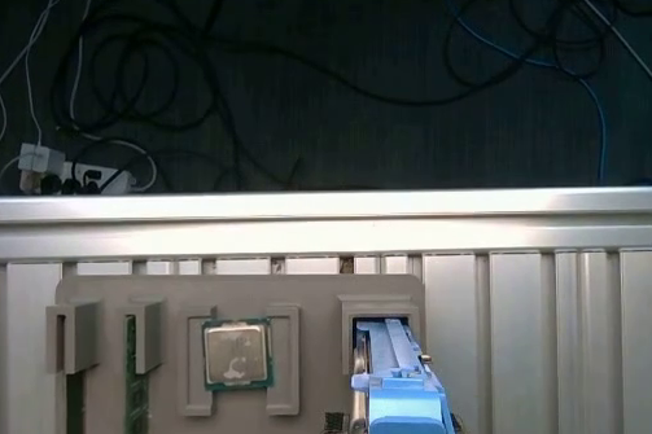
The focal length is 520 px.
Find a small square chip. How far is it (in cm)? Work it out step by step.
Position in the image: (235, 345)
Endpoints: (235, 321), (238, 388)
Span in pixels = sqrt((238 - 235)**2 + (388 - 321)**2) = 67 px
Physical span ~ 3.7 cm
Distance = focal length * physical span / span in pixels = 520 * 3.7 / 67 = 28.7 cm
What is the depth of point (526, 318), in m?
0.30
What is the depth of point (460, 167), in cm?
111.8
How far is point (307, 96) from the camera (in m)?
1.11
